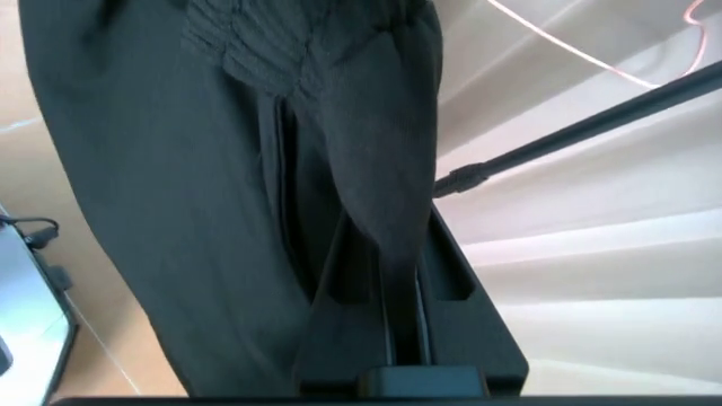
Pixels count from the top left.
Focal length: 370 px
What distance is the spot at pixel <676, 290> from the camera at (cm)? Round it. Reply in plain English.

The camera sees the spot at pixel <676, 290> at a depth of 61 centimetres.

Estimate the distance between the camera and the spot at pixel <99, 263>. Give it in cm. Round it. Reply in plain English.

The estimated depth of the spot at pixel <99, 263> from the camera is 91 centimetres.

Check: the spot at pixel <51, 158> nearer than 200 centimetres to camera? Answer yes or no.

yes

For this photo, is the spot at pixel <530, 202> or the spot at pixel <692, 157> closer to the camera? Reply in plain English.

Between the spot at pixel <530, 202> and the spot at pixel <692, 157>, the lens is nearest to the spot at pixel <692, 157>.

